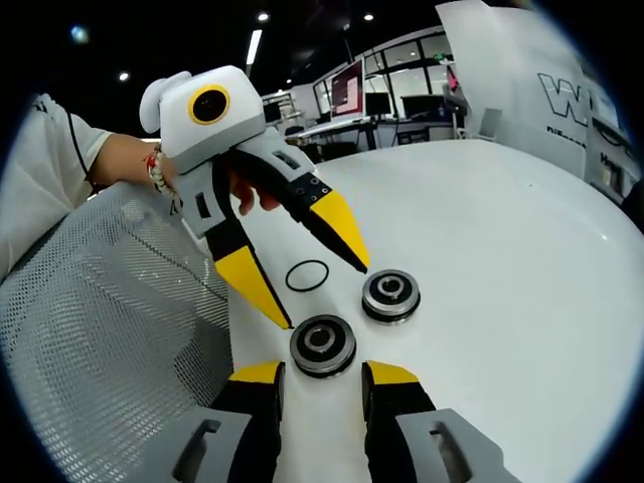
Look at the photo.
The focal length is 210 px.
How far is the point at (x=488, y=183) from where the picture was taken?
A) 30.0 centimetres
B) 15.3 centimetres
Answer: A) 30.0 centimetres
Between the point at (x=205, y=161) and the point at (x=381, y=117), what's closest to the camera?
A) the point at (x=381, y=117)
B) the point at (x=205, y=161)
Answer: B) the point at (x=205, y=161)
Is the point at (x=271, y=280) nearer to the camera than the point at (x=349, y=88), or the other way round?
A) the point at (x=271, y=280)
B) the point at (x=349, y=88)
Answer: A) the point at (x=271, y=280)
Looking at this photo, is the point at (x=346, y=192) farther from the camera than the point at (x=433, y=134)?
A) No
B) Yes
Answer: A) No
